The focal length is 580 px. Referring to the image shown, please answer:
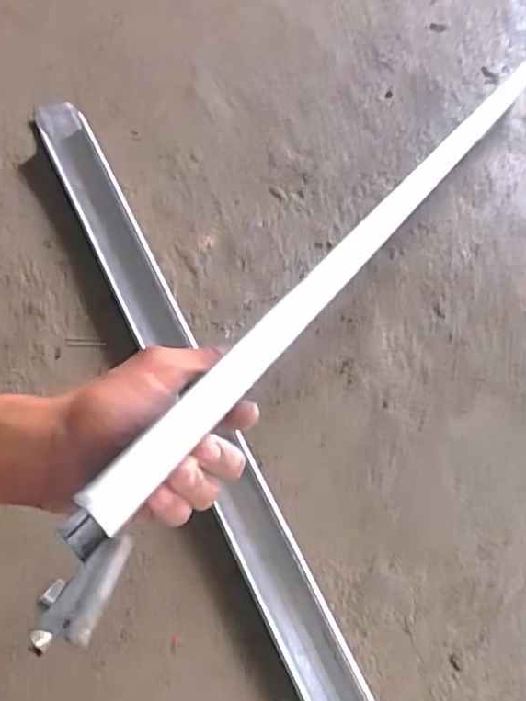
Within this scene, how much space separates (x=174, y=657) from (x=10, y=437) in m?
0.270

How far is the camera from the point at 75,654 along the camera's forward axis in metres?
0.415

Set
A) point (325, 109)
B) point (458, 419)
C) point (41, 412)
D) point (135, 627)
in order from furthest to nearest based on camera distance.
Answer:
1. point (325, 109)
2. point (458, 419)
3. point (135, 627)
4. point (41, 412)

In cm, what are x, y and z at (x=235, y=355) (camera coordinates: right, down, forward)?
(-1.4, 0.4, 28.0)

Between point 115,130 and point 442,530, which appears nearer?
point 442,530

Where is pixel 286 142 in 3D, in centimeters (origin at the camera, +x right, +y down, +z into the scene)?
(2.2, -21.2, 64.4)

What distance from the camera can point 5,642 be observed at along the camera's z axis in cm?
41.4

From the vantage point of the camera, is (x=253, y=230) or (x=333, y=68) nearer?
(x=253, y=230)

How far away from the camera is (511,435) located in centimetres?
52.9

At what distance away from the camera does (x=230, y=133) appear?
646mm

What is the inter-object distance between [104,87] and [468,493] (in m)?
0.569

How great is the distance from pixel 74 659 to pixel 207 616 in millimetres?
108

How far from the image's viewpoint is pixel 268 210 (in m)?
0.610

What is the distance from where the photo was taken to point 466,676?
0.434 metres

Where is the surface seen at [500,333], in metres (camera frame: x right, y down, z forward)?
(0.221, -0.011, 0.572)

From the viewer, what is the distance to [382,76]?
0.692 meters

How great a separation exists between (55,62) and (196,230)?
0.936 feet

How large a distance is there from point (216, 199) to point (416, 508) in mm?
355

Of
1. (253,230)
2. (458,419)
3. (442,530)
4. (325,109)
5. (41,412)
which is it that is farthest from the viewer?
(325,109)

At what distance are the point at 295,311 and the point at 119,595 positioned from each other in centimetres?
28.0

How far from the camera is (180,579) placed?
1.467 feet

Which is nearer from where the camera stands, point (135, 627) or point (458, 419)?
point (135, 627)

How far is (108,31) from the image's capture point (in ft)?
2.366
